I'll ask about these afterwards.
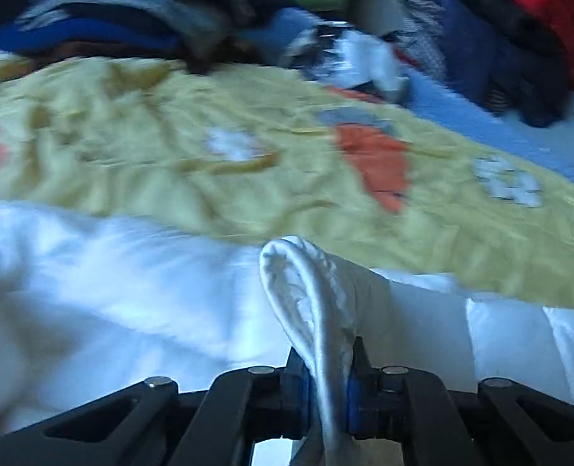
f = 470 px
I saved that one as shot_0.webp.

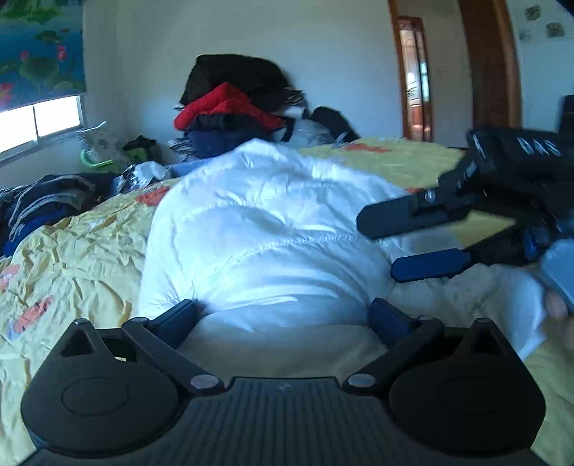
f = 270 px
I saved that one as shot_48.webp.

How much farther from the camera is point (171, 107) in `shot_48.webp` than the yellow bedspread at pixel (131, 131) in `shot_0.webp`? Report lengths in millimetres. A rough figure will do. 1794 millimeters
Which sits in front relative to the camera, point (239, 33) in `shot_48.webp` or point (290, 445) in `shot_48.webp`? Point (290, 445) in `shot_48.webp`
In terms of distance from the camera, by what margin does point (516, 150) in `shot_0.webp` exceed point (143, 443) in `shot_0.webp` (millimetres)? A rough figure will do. 550 millimeters
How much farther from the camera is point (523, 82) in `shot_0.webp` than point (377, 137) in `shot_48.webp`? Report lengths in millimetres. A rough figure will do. 360 millimeters
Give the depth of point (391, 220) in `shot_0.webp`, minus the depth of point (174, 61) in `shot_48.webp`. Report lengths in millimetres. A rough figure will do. -1560 millimeters
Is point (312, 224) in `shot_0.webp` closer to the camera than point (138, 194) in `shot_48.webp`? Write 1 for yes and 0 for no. 1
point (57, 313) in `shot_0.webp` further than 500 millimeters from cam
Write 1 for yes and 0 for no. 0
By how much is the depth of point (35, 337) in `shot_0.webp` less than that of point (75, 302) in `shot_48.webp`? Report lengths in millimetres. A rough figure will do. 35 millimeters
